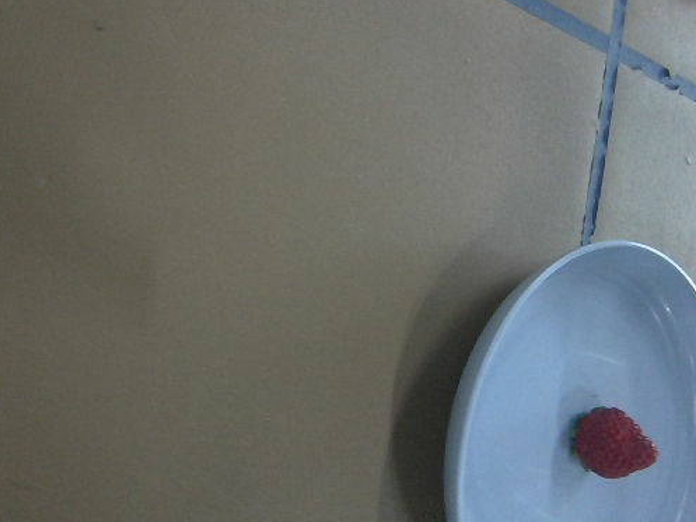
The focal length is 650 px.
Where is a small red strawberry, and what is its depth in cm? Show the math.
Location: (614, 447)
Edges: (584, 466), (637, 424)
Span in the image = √((637 − 584)² + (466 − 424)²) = 68 px
Real span ≈ 3.3 cm
Depth = focal length × real span ÷ span in the image = 650 × 3.3 ÷ 68 = 31.5 cm
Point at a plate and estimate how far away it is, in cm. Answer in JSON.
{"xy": [609, 328], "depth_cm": 33.5}
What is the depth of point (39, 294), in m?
0.201
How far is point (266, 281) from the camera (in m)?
0.240
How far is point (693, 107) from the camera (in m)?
0.381
